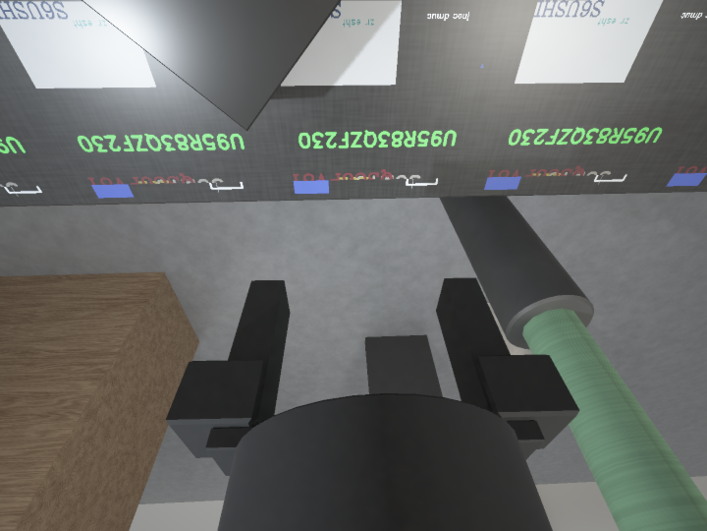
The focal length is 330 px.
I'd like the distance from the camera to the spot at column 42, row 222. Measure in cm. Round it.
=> 131 centimetres
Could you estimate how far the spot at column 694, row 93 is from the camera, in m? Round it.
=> 0.22 metres
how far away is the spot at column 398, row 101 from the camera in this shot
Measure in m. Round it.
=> 0.22 metres
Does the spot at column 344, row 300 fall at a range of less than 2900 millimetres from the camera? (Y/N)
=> Y
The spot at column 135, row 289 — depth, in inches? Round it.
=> 56 inches
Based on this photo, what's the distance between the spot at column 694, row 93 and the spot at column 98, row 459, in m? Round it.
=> 1.55 metres
